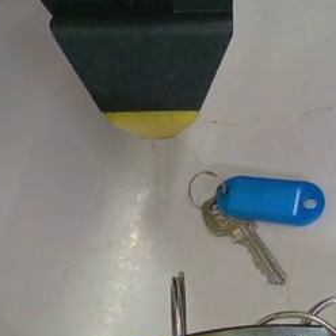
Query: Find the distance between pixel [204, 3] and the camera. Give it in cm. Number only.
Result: 16.6
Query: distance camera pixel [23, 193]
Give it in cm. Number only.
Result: 29.7
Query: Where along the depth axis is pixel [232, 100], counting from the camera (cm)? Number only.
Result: 27.9
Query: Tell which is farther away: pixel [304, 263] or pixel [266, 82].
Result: pixel [266, 82]
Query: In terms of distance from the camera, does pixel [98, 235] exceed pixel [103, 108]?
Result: yep
